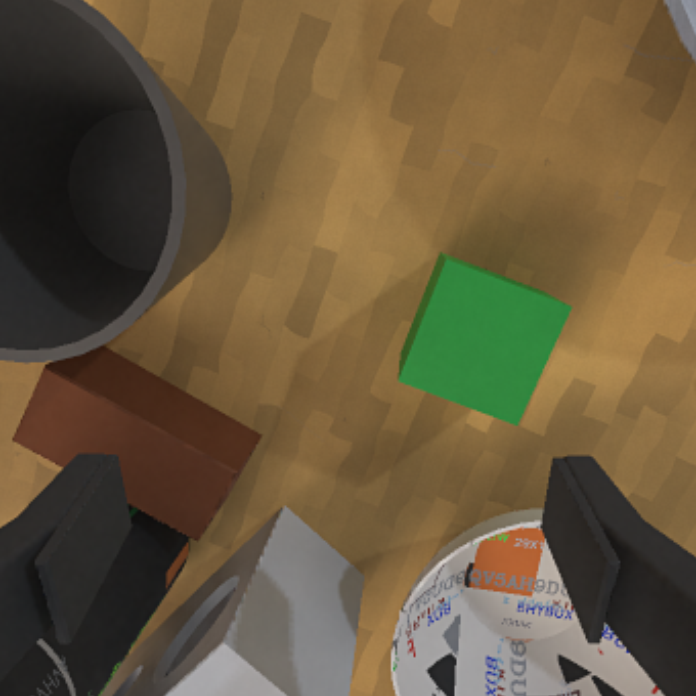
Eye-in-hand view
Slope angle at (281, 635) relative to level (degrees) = 90°
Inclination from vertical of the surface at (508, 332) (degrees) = 90°
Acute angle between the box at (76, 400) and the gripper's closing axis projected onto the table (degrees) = 29°
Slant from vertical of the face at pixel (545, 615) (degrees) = 90°
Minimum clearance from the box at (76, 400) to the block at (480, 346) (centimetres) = 5.9 cm
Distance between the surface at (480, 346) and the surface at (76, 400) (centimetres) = 12.4 cm
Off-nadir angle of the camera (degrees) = 13°
